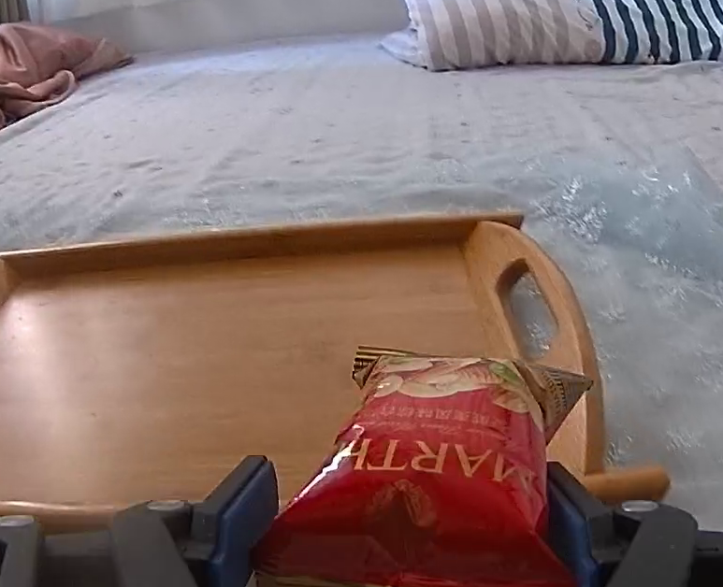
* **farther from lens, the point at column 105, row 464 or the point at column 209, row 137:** The point at column 209, row 137.
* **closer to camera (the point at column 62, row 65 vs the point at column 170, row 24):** The point at column 62, row 65.
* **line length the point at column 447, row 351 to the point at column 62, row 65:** 136.4 cm.
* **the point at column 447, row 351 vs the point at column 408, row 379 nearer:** The point at column 408, row 379.
